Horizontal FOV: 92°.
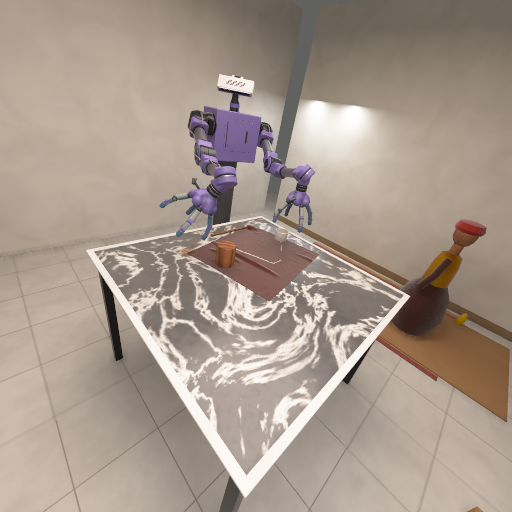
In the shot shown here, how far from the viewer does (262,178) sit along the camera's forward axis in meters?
3.87

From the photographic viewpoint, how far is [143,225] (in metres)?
2.86

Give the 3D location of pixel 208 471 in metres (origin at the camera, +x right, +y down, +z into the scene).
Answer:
(-0.217, 0.985, 1.112)

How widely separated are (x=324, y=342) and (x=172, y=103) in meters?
2.66

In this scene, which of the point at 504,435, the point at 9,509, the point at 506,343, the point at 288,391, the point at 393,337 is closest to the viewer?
the point at 288,391

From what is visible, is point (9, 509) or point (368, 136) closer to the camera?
point (9, 509)

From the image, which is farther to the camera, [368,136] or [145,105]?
[368,136]

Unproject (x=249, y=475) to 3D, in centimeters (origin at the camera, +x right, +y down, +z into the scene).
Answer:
(-1.4, 47.6, 52.8)

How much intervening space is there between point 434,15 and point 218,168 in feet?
9.02

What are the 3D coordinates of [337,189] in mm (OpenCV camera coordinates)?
(1057, -863, 3159)

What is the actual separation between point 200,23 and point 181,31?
0.22m

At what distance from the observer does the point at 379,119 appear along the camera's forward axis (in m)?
2.63

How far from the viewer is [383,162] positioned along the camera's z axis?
2708 millimetres

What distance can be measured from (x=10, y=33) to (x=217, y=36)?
5.480ft

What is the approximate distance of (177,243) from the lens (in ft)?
4.36

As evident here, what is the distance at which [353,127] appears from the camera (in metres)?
2.84

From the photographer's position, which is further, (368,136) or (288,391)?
(368,136)

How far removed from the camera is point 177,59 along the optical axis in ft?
7.57

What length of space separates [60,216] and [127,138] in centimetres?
95.8

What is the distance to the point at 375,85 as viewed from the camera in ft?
8.48

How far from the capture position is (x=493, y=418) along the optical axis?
1592 millimetres

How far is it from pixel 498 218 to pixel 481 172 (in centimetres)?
43.7

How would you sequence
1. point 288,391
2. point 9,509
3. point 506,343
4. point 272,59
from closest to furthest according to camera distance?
point 288,391
point 9,509
point 506,343
point 272,59
